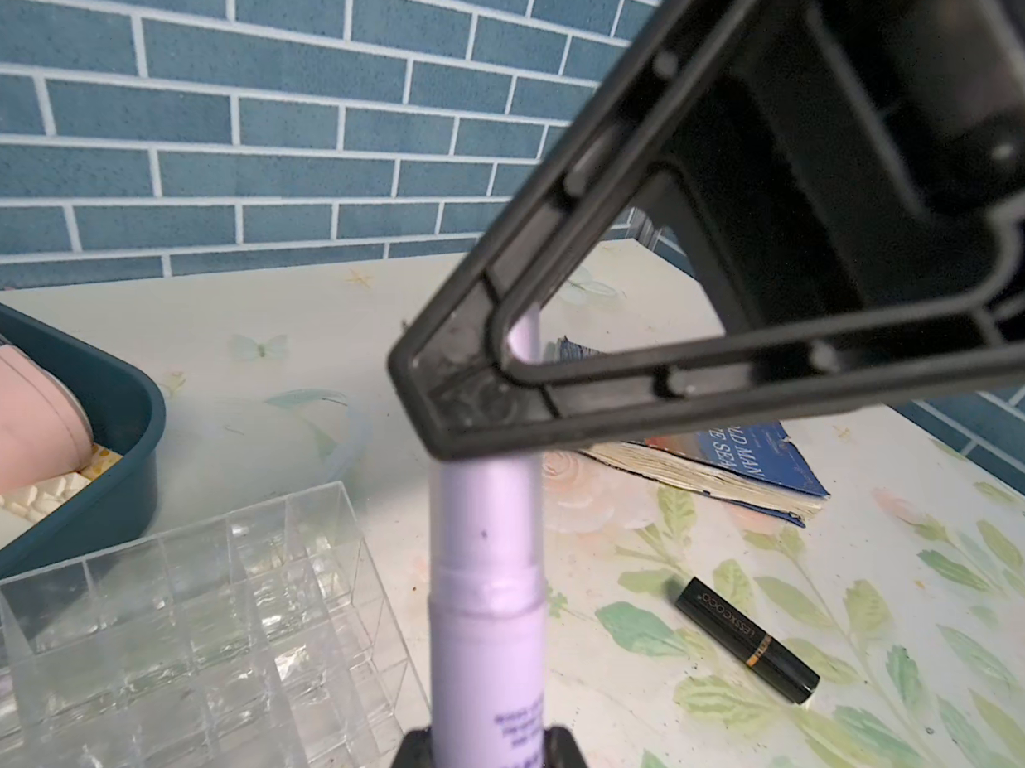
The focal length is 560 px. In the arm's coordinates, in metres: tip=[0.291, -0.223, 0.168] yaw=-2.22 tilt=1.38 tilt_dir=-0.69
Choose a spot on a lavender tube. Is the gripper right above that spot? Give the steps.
Lavender tube: at (502, 718)
Spot straight below the gripper: below the picture
Offset right in the picture: about -0.006 m
Offset up in the picture: about -0.012 m, after correcting for the viewing angle (in raw pixels, the point is above the landing spot)
Picture right, in the arm's axes = (cos(yaw), sin(yaw)) = (cos(-2.22), sin(-2.22)) = (-0.605, -0.797)
Picture up, in the arm's axes = (-sin(yaw), cos(yaw)) = (0.797, -0.605)
Move = offset right * picture right + offset up * picture up = -0.006 * (-0.605, -0.797) + (-0.012) * (0.797, -0.605) = (-0.006, 0.012) m
Target = tip + move = (0.291, -0.223) + (-0.006, 0.012) = (0.285, -0.211) m
Distance to move = sqrt((-0.006)^2 + 0.012^2) = 0.013 m
Lined up (within 0.02 m)? 0.013 < 0.02, so yes
